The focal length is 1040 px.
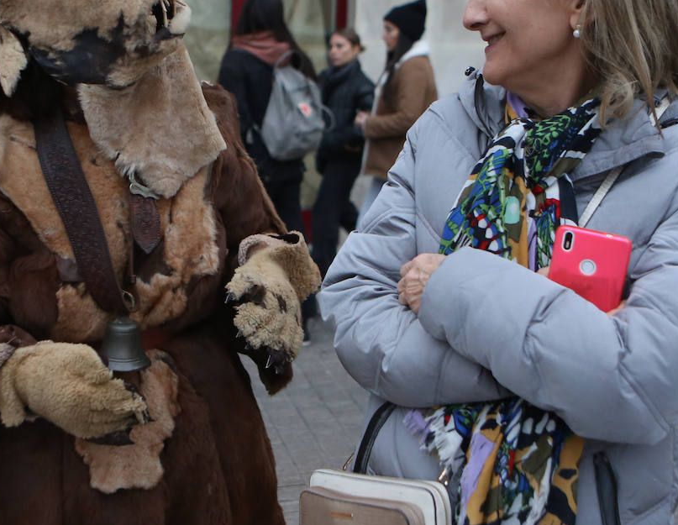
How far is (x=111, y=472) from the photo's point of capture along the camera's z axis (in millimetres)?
2014

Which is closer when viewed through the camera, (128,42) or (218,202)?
(128,42)

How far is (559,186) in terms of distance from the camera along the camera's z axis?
170 cm

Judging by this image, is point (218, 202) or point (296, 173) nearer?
point (218, 202)

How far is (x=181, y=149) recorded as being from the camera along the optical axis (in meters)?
2.13

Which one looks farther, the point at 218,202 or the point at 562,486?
the point at 218,202

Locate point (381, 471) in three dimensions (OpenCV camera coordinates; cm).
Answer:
(7, 36, 179)

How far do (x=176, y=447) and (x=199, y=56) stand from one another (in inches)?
262

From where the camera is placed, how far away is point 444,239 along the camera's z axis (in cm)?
176

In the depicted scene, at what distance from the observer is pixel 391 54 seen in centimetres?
661

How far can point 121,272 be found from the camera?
81.3 inches

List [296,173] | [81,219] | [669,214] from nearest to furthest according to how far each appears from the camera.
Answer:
1. [669,214]
2. [81,219]
3. [296,173]

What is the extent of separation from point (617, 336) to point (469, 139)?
0.51 m

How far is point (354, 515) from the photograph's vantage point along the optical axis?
167 cm

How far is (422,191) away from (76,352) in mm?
690

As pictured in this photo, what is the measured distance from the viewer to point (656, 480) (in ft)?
5.48

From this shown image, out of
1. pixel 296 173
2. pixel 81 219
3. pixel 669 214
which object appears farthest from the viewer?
pixel 296 173

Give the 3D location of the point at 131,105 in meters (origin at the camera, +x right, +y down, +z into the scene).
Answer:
(-0.42, -0.32, 2.07)

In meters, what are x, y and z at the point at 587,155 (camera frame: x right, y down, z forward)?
(0.40, -0.17, 1.69)

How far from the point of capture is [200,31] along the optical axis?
832 cm

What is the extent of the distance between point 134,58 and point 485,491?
100cm

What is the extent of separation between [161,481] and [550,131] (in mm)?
1024

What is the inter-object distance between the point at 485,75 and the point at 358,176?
212 inches
